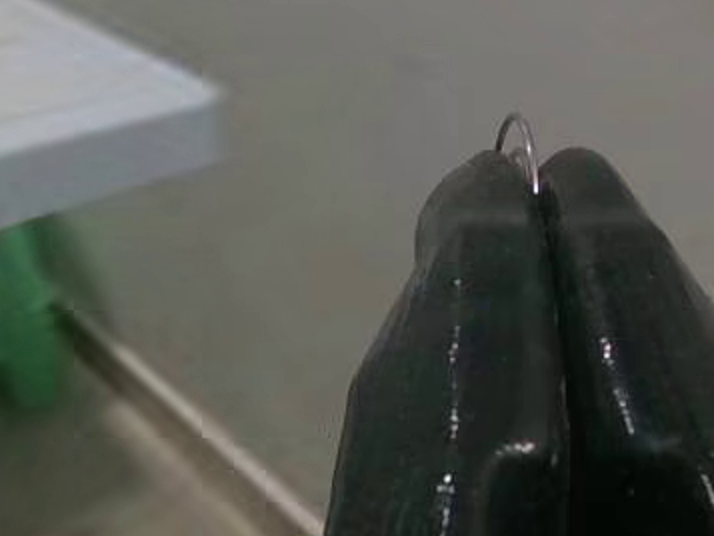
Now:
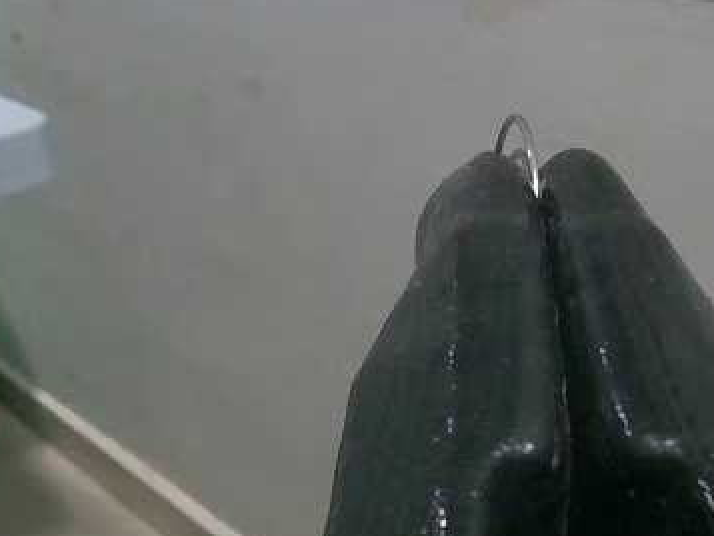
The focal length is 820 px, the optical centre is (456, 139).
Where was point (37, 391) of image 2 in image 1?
[117, 347]
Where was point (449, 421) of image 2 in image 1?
on the gripper
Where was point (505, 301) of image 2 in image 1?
on the gripper
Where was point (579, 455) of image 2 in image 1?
on the gripper
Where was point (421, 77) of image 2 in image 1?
[620, 83]
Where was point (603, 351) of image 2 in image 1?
on the gripper
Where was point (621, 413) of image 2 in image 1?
on the gripper
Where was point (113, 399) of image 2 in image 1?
[201, 368]
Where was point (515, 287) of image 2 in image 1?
on the gripper
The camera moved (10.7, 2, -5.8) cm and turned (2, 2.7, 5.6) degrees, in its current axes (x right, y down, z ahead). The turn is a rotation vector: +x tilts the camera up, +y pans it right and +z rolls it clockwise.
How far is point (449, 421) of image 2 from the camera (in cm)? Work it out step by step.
In image 1: it moves with the camera, so can't triangulate
Depth by eye ~ 5.8 cm
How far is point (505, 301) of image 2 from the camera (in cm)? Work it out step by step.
In image 1: it moves with the camera, so can't triangulate
Depth by eye ~ 6.7 cm
